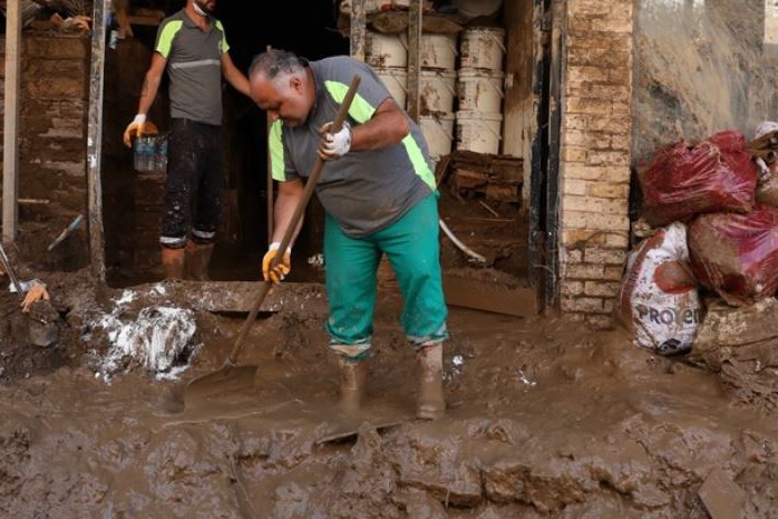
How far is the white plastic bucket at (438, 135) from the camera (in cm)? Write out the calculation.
Opposite edges: (436, 115), (436, 160)
Actual size: about 31.0 cm
Apparent size = 160 - 115 = 45 px
Focal length: about 1090 px
Depth = focal length * actual size / apparent size = 1090 * 31.0 / 45 = 750.9 cm
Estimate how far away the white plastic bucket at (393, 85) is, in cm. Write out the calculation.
Opposite edges: (404, 68), (405, 109)
Actual size: about 28.1 cm
Apparent size = sqrt((405 - 404)^2 + (109 - 68)^2) = 41 px
Depth = focal length * actual size / apparent size = 1090 * 28.1 / 41 = 747.0 cm
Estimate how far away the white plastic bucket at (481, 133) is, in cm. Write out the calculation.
Opposite edges: (455, 133), (501, 133)
Actual size: about 32.0 cm
Apparent size = 501 - 455 = 46 px
Depth = focal length * actual size / apparent size = 1090 * 32.0 / 46 = 758.3 cm
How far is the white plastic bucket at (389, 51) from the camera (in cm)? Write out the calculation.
Opposite edges: (368, 51), (407, 51)
Actual size: about 26.7 cm
Apparent size = 407 - 368 = 39 px
Depth = focal length * actual size / apparent size = 1090 * 26.7 / 39 = 746.2 cm
